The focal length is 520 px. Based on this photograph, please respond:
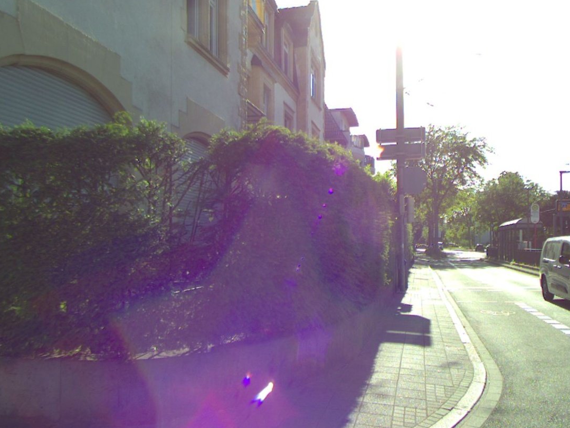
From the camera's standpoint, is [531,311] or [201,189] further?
[531,311]

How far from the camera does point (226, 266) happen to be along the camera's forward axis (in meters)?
4.61

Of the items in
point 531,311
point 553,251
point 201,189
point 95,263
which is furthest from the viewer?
point 553,251

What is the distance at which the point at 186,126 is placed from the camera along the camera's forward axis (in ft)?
31.4

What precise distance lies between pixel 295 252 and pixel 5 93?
3.52 meters

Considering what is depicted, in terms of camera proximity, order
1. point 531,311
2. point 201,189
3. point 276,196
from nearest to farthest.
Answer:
point 201,189 → point 276,196 → point 531,311

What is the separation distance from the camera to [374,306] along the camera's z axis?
9040mm

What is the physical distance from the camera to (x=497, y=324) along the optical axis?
1008 cm

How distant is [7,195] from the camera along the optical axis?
432cm

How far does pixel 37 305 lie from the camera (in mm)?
4198

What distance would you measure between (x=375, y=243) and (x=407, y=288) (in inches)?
415

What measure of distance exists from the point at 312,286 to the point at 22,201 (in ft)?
9.00

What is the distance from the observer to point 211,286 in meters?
4.67

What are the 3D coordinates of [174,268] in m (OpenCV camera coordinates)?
(-0.90, 0.43, 4.30)

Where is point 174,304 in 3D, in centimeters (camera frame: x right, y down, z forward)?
(-92, 73, 439)

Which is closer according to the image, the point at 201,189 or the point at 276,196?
the point at 201,189

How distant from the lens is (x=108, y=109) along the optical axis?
24.8ft

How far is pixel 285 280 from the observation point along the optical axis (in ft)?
17.0

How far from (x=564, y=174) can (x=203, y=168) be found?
24.2m

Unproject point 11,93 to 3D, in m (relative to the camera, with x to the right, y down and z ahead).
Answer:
(-2.95, -1.25, 5.85)

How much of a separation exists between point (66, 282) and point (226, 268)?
4.23ft

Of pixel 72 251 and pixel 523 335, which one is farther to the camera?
pixel 523 335

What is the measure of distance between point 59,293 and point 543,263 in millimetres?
14667
